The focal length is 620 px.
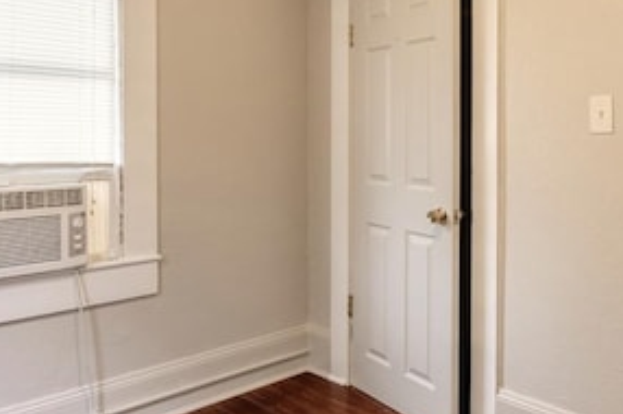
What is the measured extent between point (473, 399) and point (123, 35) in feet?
6.88

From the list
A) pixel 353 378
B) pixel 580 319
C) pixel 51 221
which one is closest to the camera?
pixel 580 319

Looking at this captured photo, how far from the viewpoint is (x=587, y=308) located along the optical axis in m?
2.12

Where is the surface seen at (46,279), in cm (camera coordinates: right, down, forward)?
(-98, 26, 266)

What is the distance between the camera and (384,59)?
9.10 feet

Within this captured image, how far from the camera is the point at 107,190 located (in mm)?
2797

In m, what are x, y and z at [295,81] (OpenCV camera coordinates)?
(-0.07, -0.67, 3.28)

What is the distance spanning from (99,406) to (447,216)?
161cm

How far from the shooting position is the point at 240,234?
3189 mm

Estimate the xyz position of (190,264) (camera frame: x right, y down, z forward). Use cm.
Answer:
(-52, 24, 304)

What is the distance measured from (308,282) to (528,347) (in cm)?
139

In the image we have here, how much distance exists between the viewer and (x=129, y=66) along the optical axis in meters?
2.75

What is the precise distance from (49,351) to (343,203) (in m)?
1.35

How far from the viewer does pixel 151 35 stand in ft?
9.15

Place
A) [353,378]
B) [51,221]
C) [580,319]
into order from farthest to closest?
[353,378] → [51,221] → [580,319]

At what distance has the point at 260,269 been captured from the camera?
327cm

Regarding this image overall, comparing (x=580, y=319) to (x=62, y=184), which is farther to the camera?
(x=62, y=184)

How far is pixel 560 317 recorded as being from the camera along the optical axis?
2212 mm

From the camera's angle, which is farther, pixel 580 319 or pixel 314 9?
pixel 314 9

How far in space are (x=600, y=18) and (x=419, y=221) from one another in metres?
1.12

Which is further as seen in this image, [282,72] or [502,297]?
[282,72]

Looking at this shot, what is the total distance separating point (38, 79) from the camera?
8.48 feet

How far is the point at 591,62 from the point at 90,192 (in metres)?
2.04
